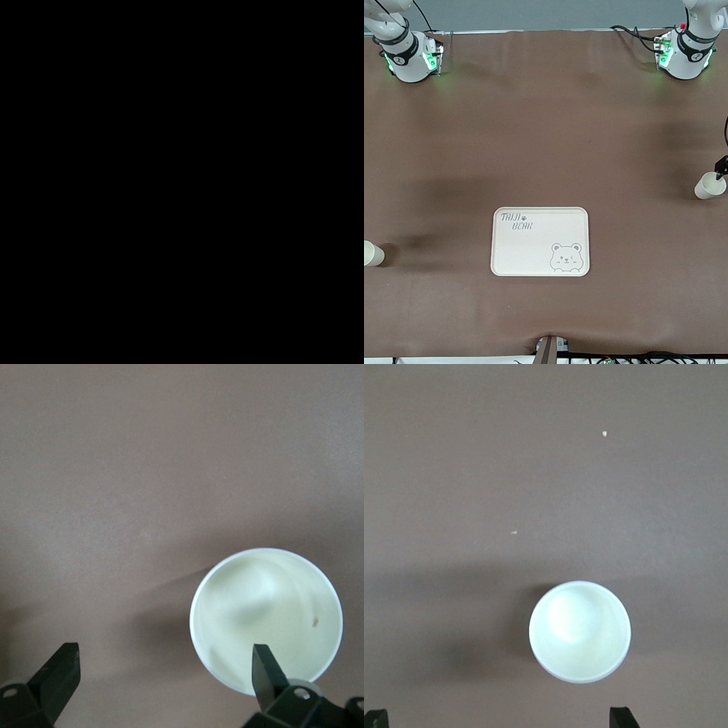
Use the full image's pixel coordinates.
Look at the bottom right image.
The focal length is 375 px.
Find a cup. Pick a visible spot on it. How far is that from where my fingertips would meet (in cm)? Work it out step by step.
Where the fingertips would meet: pixel (499, 713), depth ≈ 16.4 cm
Cup: pixel (580, 631), depth ≈ 34.6 cm
Ahead = object depth - fingertip depth = 34.6 - 16.4 = 18.2 cm
Right of the fingertips ≈ 6.3 cm
Down from the fingertips ≈ -1.0 cm
Distance = √(ahead² + right² + down²) = √(18.2² + 6.3² + (-1.0)²) = 19.3 cm
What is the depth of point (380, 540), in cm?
37.4
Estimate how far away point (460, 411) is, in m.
0.362
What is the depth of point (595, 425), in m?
0.353
